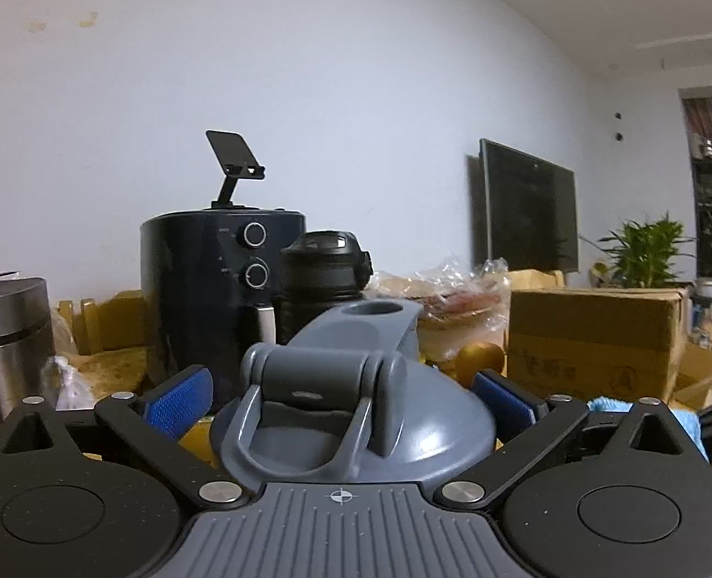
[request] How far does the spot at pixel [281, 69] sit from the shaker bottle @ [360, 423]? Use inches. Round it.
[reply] Roughly 45 in in a straight line.
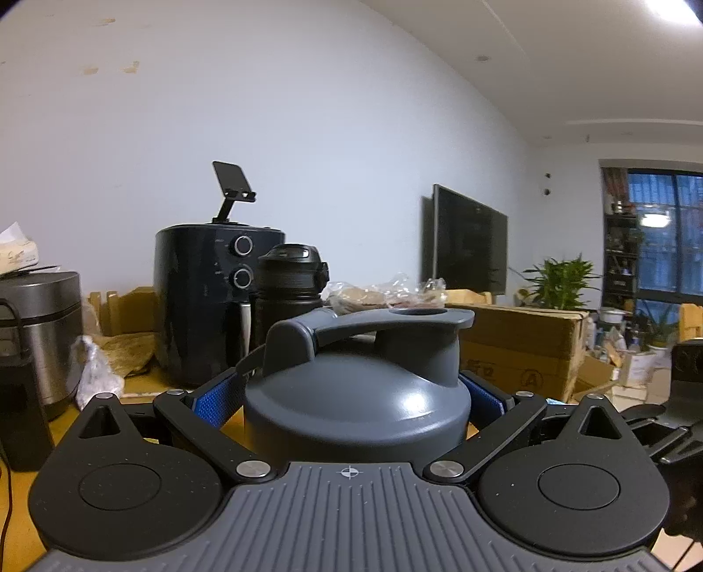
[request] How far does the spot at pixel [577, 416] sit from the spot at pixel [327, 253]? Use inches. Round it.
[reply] Roughly 46 in in a straight line.
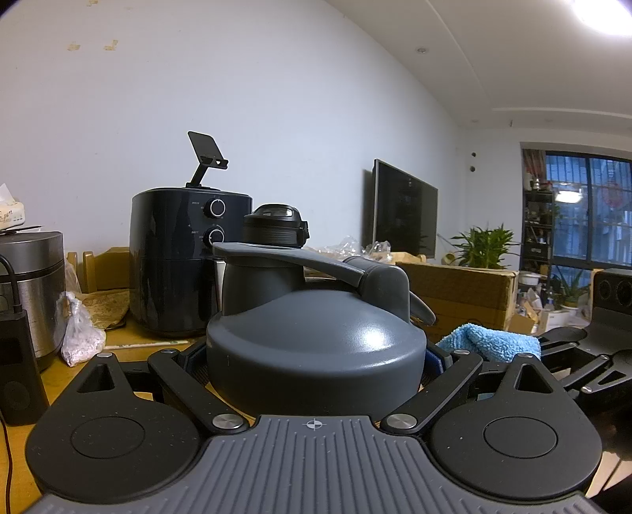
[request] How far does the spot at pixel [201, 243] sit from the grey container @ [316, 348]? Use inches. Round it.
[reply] Roughly 19 in in a straight line.
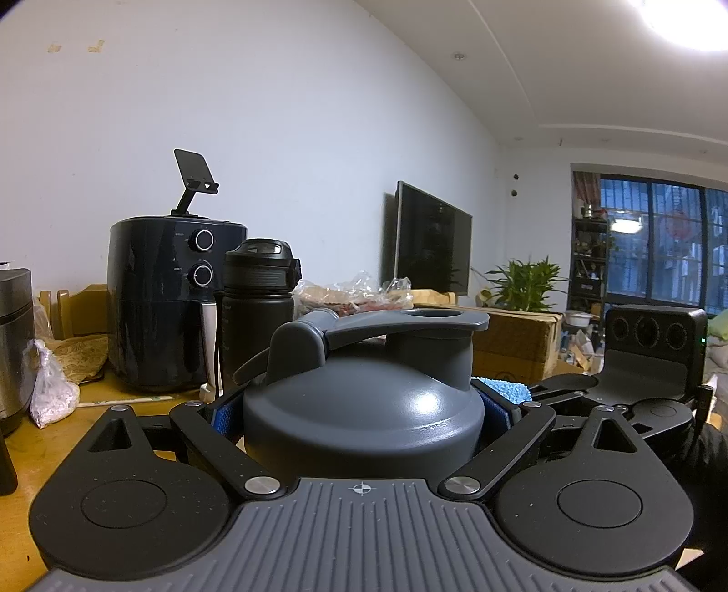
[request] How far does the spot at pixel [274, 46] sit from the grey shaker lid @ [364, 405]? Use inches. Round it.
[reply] Roughly 53 in in a straight line.
